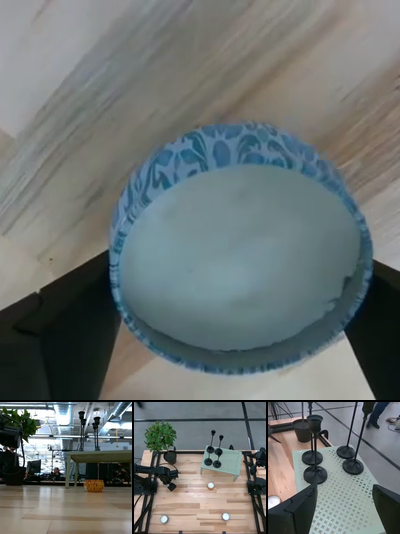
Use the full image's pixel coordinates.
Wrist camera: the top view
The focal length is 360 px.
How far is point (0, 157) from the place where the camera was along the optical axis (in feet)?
0.339

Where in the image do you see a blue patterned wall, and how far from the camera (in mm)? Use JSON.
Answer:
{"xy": [222, 148], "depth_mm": 75}

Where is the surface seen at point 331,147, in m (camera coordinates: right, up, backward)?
(0.038, 0.015, -0.104)

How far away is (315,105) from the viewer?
9.9 cm

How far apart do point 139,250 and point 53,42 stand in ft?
0.189

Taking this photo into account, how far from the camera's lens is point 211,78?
9.6 centimetres

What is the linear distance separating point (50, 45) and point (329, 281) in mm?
92

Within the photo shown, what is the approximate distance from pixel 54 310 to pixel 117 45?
0.066m

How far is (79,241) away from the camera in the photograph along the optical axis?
0.116 m

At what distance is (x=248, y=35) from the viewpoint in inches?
3.61

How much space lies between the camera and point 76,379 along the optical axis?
7.1cm

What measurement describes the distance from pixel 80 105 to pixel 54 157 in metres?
0.017

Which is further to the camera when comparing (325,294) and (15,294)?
(15,294)

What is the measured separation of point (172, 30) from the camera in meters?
0.091

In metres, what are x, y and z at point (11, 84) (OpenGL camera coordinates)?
(-0.050, 0.031, -0.095)

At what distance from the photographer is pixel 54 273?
0.396 feet

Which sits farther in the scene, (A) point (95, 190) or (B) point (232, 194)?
(A) point (95, 190)

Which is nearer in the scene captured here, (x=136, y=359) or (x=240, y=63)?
(x=240, y=63)
